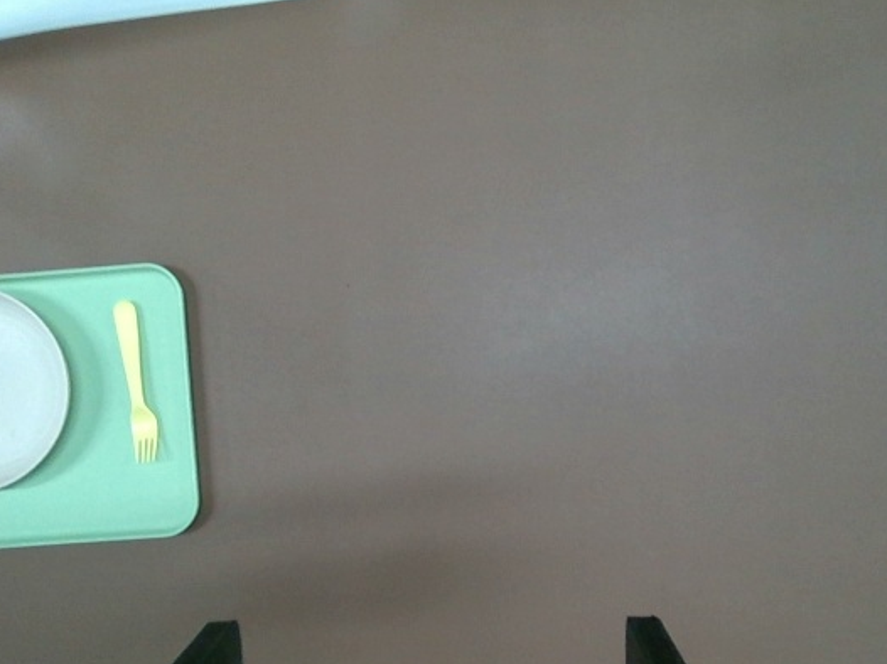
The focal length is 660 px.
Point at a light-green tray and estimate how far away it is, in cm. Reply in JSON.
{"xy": [90, 492], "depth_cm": 63.6}
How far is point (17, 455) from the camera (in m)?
0.637
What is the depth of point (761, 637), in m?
0.623
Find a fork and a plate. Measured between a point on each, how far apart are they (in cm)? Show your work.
Fork: pixel (142, 420), depth ≈ 63.2 cm
Plate: pixel (4, 388), depth ≈ 63.6 cm
Gap in the image plane ≈ 14.3 cm
Depth gap = 63.6 − 63.2 = 0.4 cm
Total distance = √(gap in the image plane² + depth gap²) = √(14.3² + 0.4²) = 14.3 cm
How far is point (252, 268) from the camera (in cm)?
63.3
